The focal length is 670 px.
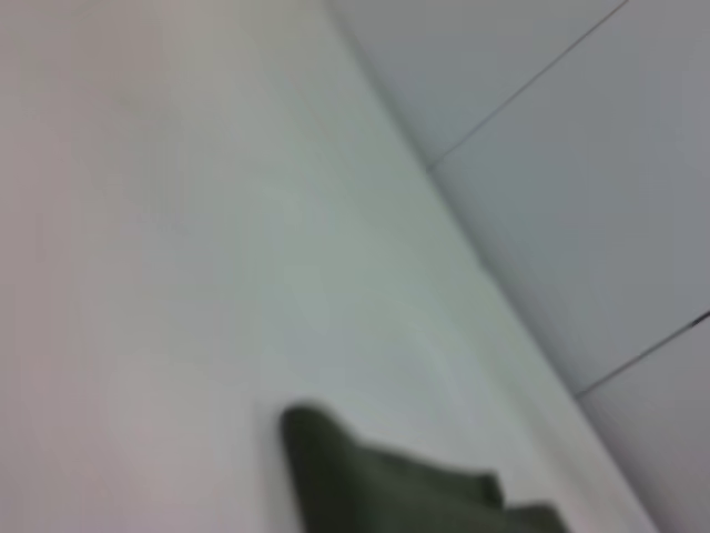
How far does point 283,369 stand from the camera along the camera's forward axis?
14.31 inches

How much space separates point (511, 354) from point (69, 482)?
1.941 ft

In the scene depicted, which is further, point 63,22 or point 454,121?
point 454,121

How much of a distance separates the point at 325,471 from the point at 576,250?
0.677 m

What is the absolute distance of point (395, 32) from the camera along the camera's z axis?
1.095 m

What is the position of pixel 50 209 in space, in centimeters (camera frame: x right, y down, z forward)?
(-13.0, -2.7, 29.9)

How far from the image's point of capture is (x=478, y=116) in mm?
1009

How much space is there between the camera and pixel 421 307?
606 mm

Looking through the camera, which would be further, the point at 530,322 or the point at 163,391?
the point at 530,322

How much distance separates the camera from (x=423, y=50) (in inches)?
42.04

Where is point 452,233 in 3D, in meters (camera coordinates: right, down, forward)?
(0.138, -0.050, 0.893)

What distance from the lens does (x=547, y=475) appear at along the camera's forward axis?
586mm

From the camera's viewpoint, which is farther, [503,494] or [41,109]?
[503,494]

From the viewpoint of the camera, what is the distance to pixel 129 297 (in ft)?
0.994

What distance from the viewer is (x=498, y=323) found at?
785mm

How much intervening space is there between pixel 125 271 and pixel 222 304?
0.196 feet

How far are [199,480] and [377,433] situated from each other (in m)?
0.153

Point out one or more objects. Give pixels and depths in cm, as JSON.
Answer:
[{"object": "panelled wall", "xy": [577, 167], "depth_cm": 92.7}]
